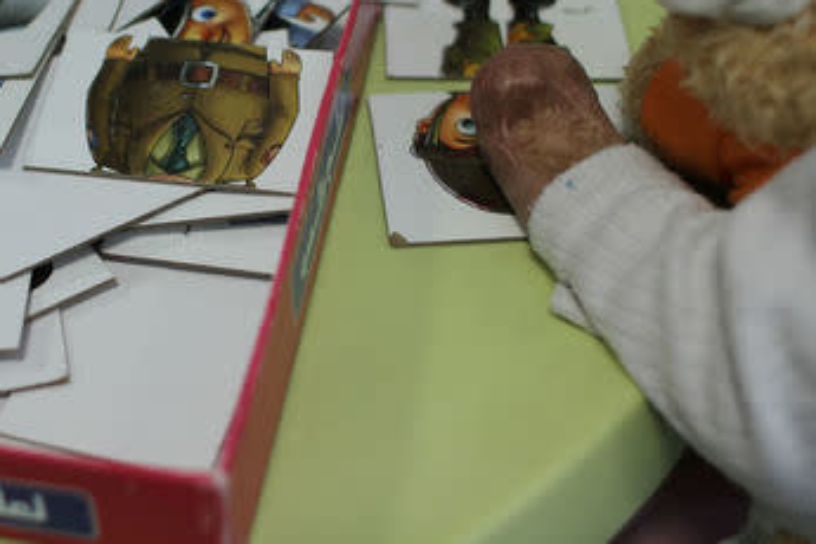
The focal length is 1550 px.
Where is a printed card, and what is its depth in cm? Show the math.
Location: (180, 112)
Endpoints: (41, 109), (315, 114)
Size in pixels = sqrt((315 - 41)**2 + (114 - 109)**2) = 274 px
Actual size ~ 8.8 cm
Depth = focal length * actual size / size in pixels = 1550 * 8.8 / 274 = 49.8 cm
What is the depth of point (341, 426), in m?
0.448
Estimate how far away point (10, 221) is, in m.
0.477
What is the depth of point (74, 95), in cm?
50.9
